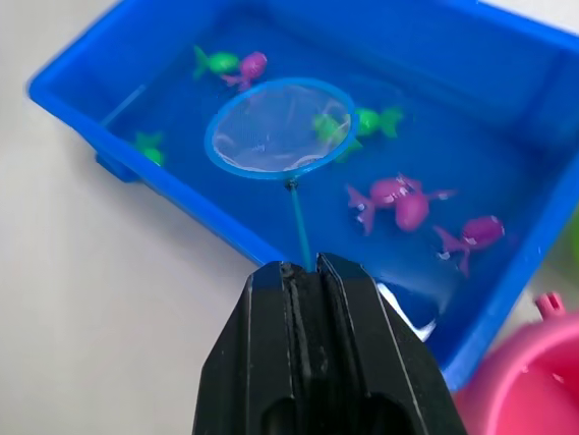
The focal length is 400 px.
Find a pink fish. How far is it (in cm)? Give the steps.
Position in the image: (252, 66)
Opposite edges: (230, 86), (265, 57)
Apparent span = sqrt((265 - 230)^2 + (86 - 57)^2) = 45 px
Physical span ≈ 3.3 cm
Depth = focal length * physical span / apparent span = 400 * 3.3 / 45 = 29.3 cm
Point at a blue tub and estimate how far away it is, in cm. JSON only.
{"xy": [484, 116], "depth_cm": 25.5}
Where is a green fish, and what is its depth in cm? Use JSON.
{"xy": [223, 63], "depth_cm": 30.0}
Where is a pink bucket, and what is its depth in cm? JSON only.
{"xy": [534, 401], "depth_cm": 20.5}
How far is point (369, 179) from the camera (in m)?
0.248
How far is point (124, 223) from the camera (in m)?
0.282
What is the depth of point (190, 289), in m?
0.257
